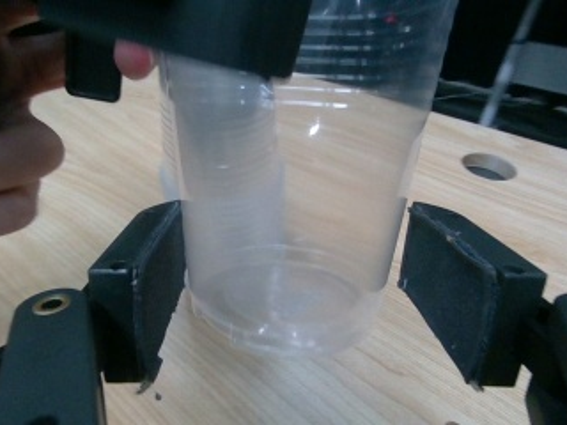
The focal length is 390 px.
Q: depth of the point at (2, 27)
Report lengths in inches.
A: Depth: 5.2 in.
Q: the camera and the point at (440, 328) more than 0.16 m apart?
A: no
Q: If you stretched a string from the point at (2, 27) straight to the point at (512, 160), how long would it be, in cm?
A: Roughly 43.3 cm.
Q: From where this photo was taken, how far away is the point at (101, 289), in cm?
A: The point at (101, 289) sits about 6.8 cm away.
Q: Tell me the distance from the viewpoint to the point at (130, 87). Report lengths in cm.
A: I'd estimate 52.2 cm.
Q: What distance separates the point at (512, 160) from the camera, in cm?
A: Estimated at 40.7 cm.
